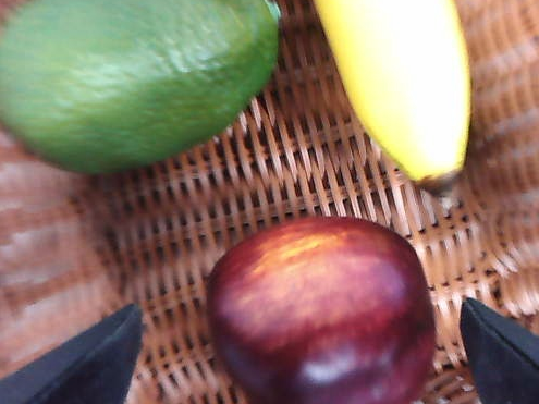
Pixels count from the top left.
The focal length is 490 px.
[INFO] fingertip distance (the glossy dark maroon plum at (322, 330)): 6 mm
